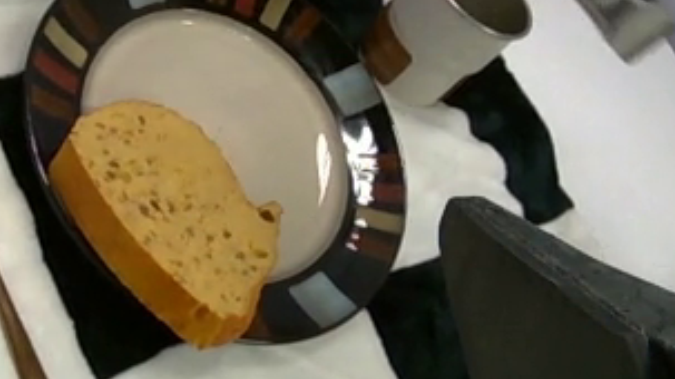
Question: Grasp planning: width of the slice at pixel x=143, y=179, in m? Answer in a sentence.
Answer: A gripper closing on the slice at pixel x=143, y=179 needs an opening of about 0.112 m.

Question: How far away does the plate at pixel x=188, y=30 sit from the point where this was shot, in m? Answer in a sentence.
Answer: Relative to the camera, the plate at pixel x=188, y=30 sits at a depth of 0.484 m.

